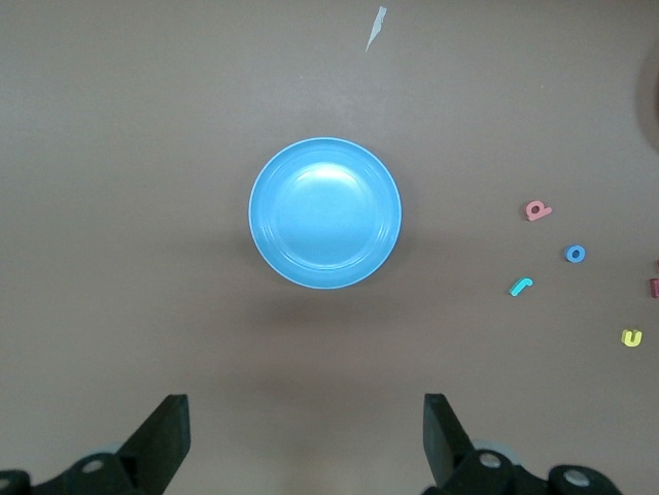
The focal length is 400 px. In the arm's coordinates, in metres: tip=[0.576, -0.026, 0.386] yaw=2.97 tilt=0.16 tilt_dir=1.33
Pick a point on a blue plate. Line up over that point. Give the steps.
Blue plate: at (324, 213)
Spot straight below the gripper: (327, 228)
Offset right in the picture ≈ -0.004 m
Offset up in the picture ≈ 0.021 m
Picture right, in the arm's axes = (cos(yaw), sin(yaw)) = (cos(2.97), sin(2.97)) = (-0.985, 0.171)
Picture up, in the arm's axes = (-sin(yaw), cos(yaw)) = (-0.171, -0.985)
Move = offset right × picture right + offset up × picture up = -0.004 × (-0.985, 0.171) + 0.021 × (-0.171, -0.985) = (0.000, -0.021) m
Target = tip + move = (0.576, -0.026) + (0.000, -0.021) = (0.576, -0.047) m
Length of the move = √(0.000² + (-0.021)²) = 0.021 m
Lined up to begin with (within 0.02 m)? 0.021 ≥ 0.02, so no
